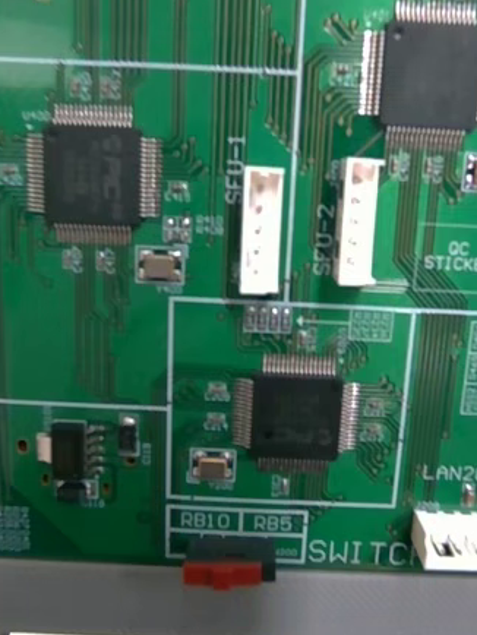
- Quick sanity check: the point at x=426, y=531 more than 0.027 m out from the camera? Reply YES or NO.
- YES
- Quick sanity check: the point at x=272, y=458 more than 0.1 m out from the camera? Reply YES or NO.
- NO
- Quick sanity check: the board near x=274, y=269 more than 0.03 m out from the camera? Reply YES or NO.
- YES
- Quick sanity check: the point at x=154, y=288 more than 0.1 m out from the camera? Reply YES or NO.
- NO
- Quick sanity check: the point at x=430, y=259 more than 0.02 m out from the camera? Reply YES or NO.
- YES
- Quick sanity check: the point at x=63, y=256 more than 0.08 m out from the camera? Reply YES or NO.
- NO
